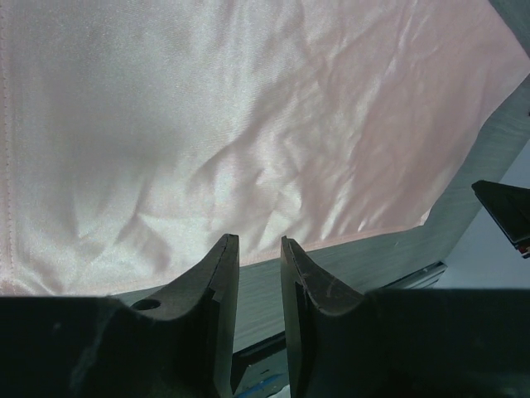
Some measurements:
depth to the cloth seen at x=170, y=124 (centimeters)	15.8
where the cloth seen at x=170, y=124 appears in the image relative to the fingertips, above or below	above
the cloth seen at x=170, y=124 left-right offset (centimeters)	left: 4.3
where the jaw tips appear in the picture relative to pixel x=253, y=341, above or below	above
